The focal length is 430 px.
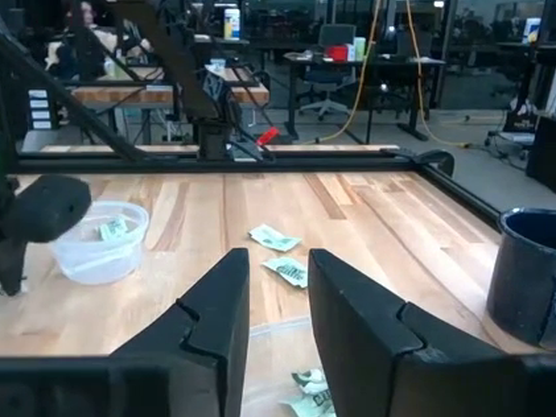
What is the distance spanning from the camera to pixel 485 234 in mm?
572

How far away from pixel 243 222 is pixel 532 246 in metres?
0.33

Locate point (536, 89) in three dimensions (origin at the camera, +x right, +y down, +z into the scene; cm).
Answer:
(214.6, -99.7, 369.5)

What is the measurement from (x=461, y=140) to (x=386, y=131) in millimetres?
701

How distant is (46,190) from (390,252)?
36.6 cm

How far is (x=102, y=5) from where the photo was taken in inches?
19.80

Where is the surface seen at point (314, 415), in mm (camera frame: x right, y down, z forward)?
(24, 136, 288)

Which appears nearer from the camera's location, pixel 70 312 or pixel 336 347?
pixel 336 347

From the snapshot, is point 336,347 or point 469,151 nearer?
point 336,347

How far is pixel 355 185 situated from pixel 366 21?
11.974 feet

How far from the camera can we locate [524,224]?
16.08 inches

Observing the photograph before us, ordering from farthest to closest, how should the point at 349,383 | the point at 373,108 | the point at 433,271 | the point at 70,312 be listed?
1. the point at 373,108
2. the point at 433,271
3. the point at 70,312
4. the point at 349,383

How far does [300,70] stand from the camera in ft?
11.84

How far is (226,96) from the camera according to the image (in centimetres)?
70.2

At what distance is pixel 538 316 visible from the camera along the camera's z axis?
358 millimetres

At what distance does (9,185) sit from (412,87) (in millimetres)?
3796

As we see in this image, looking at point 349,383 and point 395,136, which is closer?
point 349,383

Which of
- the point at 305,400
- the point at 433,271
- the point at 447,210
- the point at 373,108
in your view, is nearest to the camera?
the point at 305,400

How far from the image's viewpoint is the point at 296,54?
3.56 meters

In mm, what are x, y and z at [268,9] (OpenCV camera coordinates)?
(-90, -1835, 3928)

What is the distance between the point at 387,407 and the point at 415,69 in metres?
3.91

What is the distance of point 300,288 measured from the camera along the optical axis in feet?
1.41

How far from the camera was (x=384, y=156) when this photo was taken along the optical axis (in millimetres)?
827
